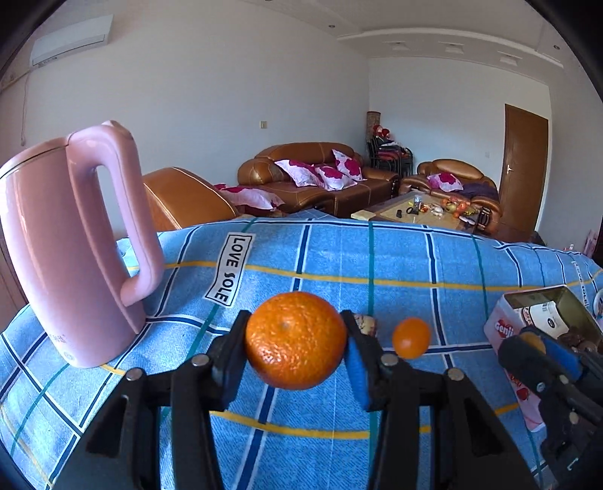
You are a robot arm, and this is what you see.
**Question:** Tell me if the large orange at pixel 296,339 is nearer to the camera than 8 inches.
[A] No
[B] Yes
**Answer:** [B] Yes

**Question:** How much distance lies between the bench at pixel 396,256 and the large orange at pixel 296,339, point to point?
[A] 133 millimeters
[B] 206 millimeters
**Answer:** [B] 206 millimeters

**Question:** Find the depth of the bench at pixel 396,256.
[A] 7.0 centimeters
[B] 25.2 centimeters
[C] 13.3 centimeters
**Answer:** [B] 25.2 centimeters

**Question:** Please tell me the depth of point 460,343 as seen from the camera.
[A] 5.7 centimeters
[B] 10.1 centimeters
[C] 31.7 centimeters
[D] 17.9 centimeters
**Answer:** [D] 17.9 centimeters

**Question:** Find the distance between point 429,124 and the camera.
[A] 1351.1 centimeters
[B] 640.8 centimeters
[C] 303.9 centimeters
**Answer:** [C] 303.9 centimeters

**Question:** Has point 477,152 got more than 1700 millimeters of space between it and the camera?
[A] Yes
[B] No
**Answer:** [A] Yes

